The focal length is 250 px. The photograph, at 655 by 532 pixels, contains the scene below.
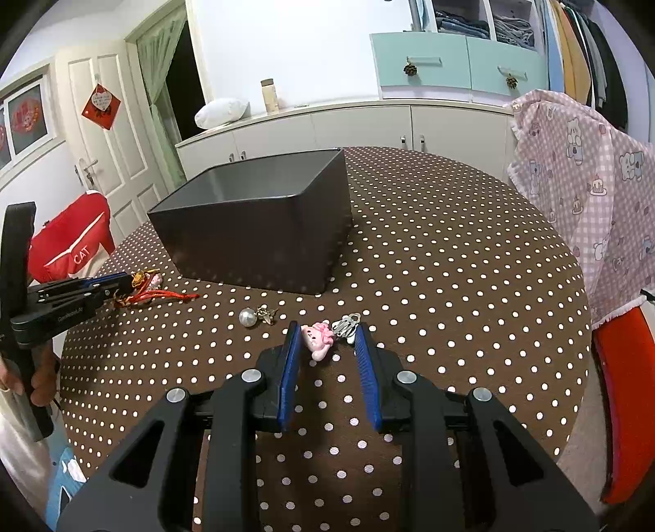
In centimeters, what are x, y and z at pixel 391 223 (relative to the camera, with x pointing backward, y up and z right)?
(-21.2, 3.8, 5.6)

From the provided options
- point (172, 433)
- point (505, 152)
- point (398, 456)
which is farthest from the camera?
point (505, 152)

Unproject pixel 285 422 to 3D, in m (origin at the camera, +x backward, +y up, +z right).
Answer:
(-0.062, -0.045, -0.012)

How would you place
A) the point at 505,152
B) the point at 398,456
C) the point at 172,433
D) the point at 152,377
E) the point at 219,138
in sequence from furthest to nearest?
the point at 219,138 → the point at 505,152 → the point at 152,377 → the point at 398,456 → the point at 172,433

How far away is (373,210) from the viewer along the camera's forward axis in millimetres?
235

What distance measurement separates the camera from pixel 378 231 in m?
0.205

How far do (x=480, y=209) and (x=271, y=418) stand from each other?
240mm

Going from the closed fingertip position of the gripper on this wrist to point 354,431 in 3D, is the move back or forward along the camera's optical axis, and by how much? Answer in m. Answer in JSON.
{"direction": "back", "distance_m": 0.035}

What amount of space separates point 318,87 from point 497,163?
99.4cm

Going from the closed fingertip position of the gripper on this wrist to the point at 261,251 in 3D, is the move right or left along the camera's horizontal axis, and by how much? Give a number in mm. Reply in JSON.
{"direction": "left", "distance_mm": 40}

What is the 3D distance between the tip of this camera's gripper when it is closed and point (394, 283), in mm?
57

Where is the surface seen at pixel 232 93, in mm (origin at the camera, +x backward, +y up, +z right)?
(-1249, 1104, -600)

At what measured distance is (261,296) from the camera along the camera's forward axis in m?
0.168

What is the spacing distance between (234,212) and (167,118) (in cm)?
262.1

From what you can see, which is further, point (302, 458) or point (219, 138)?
point (219, 138)

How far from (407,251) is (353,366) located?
0.098m

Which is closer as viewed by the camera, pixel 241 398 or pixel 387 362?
pixel 241 398

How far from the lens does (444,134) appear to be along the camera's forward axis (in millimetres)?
753

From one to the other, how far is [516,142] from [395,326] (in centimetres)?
98.8

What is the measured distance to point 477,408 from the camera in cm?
5.6

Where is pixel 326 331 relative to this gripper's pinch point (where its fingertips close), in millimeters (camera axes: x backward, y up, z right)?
(2, 4, -1)

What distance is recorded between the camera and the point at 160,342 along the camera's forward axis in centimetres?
14.6

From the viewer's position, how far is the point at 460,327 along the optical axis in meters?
0.122

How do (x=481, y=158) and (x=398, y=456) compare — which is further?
(x=481, y=158)

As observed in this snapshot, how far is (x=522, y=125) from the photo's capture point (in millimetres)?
593

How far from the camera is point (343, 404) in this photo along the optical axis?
105 millimetres

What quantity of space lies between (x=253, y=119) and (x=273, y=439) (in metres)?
1.110
